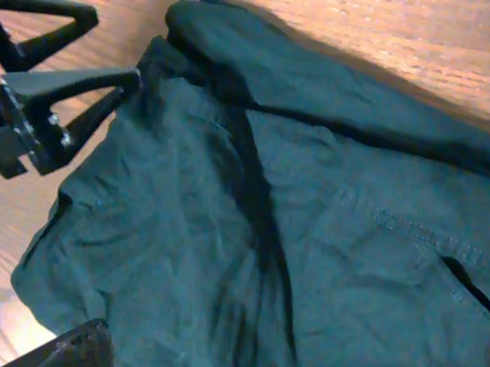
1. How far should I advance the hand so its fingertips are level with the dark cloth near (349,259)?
Along where the gripper points, the separation between its tips and the dark cloth near (349,259) is 0.150 metres.
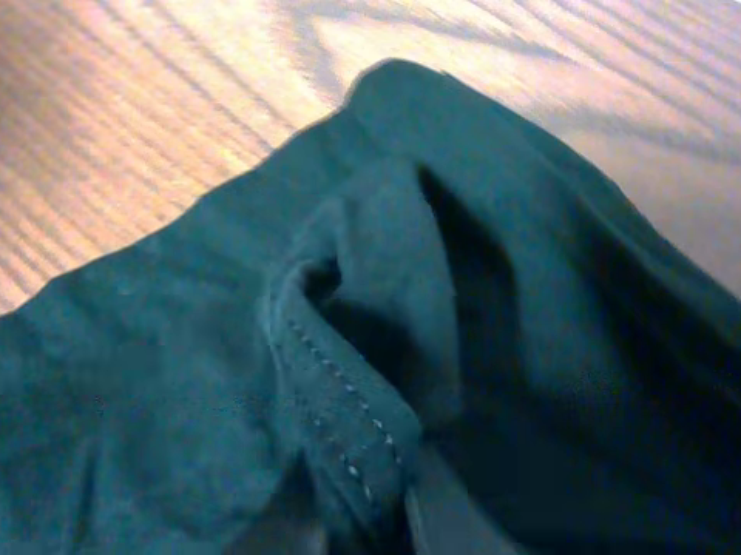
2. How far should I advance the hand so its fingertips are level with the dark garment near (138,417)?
Along where the gripper points, the separation between its tips and the dark garment near (138,417) is 0.038 metres.
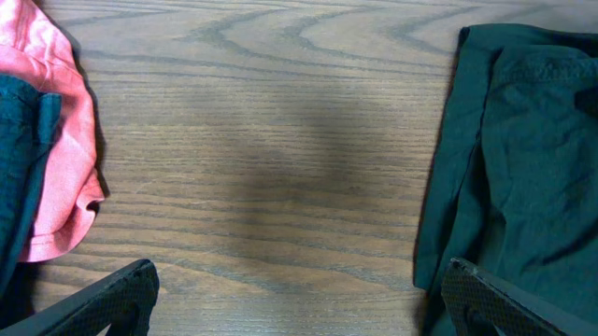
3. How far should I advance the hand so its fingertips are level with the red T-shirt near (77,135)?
Along where the gripper points, the separation between its tips and the red T-shirt near (77,135) is 0.166 metres.
